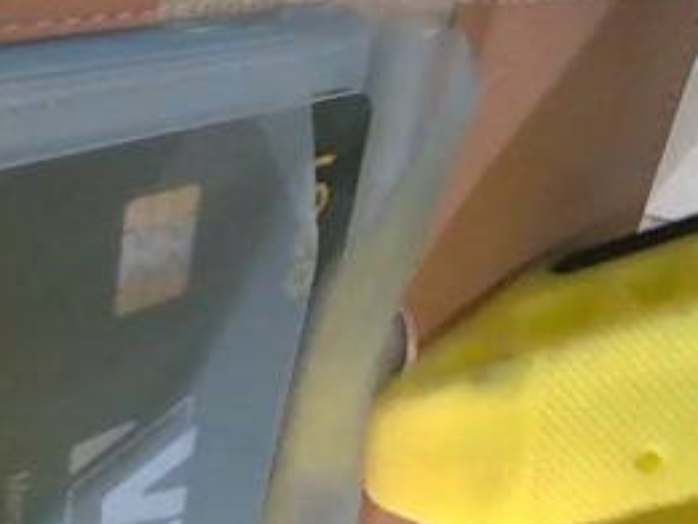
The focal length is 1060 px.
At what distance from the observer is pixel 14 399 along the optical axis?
0.276ft

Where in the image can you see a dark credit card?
(33,383)

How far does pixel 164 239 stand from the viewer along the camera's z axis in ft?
0.295

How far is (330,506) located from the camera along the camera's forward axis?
0.136 metres

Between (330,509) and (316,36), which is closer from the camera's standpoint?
(316,36)

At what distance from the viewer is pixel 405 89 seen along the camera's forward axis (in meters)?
0.112

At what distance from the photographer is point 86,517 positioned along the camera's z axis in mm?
97

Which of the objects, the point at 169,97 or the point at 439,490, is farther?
the point at 439,490

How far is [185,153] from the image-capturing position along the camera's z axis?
88 millimetres

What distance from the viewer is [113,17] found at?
91mm

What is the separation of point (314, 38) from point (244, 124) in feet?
0.037

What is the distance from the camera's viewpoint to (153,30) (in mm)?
92

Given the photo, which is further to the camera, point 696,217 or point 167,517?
point 696,217

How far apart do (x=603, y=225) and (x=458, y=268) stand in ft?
0.130

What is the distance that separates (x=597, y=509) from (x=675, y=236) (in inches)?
1.47

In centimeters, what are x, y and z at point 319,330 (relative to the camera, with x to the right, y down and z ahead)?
(-0.4, 0.7, 11.7)

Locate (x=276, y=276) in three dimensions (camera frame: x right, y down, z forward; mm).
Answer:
(-7, 1, 105)
